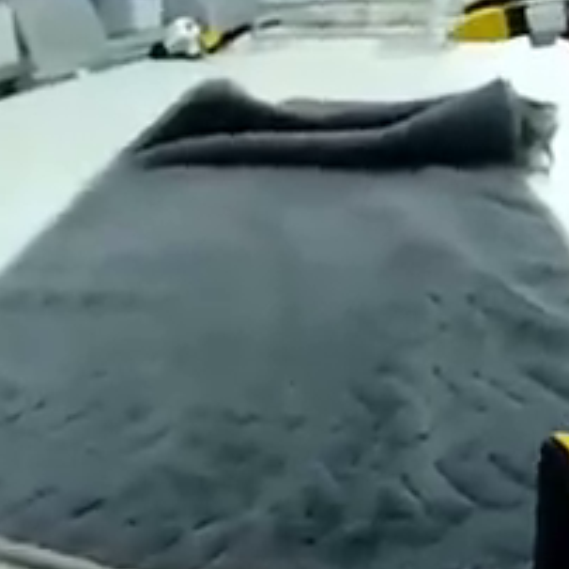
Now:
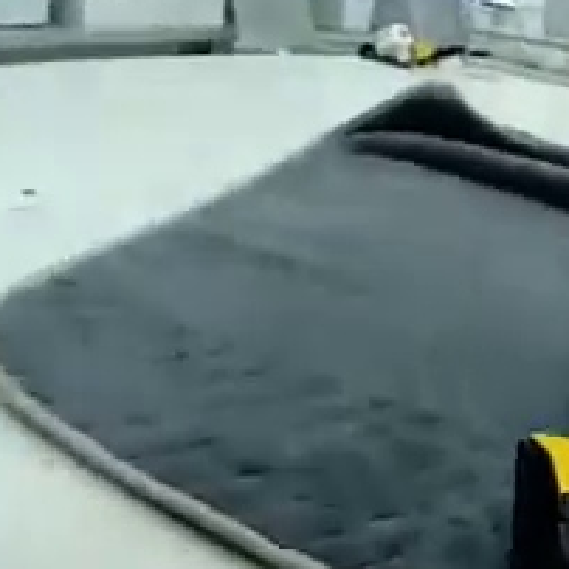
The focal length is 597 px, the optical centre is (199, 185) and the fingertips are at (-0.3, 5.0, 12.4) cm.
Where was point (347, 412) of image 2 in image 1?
[171, 430]
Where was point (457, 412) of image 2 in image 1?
[273, 403]
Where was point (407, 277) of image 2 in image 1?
[209, 284]
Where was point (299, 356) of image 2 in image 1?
[124, 387]
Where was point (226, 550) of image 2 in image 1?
out of view
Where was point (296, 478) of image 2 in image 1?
[127, 504]
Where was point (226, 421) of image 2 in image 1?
[64, 467]
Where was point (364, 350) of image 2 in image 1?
[182, 365]
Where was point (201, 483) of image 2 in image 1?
[46, 531]
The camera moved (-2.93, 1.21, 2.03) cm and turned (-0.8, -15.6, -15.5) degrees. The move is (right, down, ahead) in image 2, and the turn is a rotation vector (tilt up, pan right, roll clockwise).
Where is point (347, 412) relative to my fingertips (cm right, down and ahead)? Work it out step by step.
In image 1: (171, 430)
Lens distortion: too large to triangulate
Estimated depth ≈ 17.7 cm
Right of the camera ≈ 4.8 cm
Down from the camera ≈ 7.3 cm
Offset = (right, down, depth) − fingertips = (4.8, 7.3, 17.7) − (-0.3, 5.0, 12.4) = (5.1, 2.3, 5.3) cm
Would closing now pinch that exact spot? no
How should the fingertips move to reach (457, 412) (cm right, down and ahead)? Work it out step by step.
In image 1: (273, 403)
Lens distortion: too large to triangulate
Estimated depth ≈ 17.5 cm
Right of the camera ≈ 8.6 cm
Down from the camera ≈ 7.6 cm
Offset = (right, down, depth) − fingertips = (8.6, 7.6, 17.5) − (-0.3, 5.0, 12.4) = (8.9, 2.6, 5.1) cm
Would closing now pinch that exact spot? no
